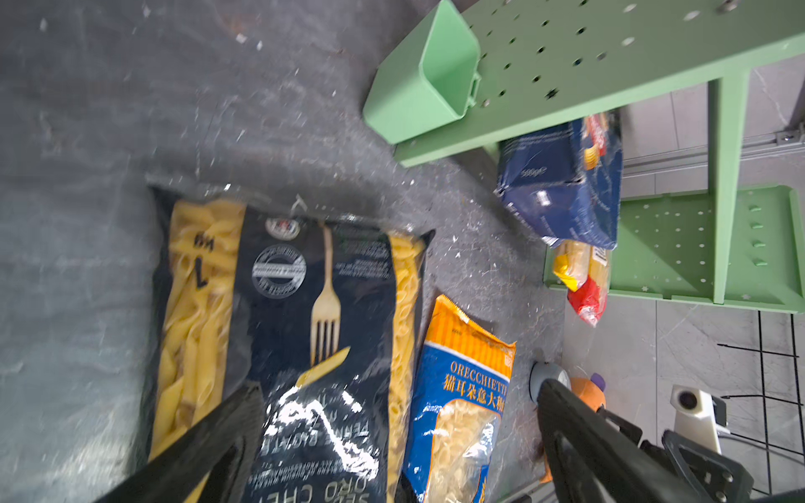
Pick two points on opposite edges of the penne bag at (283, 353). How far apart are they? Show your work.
True size: about 17.5 cm
Edge pixels: (160, 339), (413, 368)
Size in pixels = sqrt((413 - 160)^2 + (368 - 339)^2) = 255 px
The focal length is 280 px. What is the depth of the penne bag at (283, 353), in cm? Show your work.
Distance from the camera = focal length * true size / size in pixels = 280 * 17.5 / 255 = 19.2 cm
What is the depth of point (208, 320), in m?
0.162
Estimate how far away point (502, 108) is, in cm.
24.8
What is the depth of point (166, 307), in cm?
16.5
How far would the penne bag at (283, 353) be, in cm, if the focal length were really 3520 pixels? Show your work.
Distance from the camera = focal length * true size / size in pixels = 3520 * 17.5 / 255 = 241.6 cm
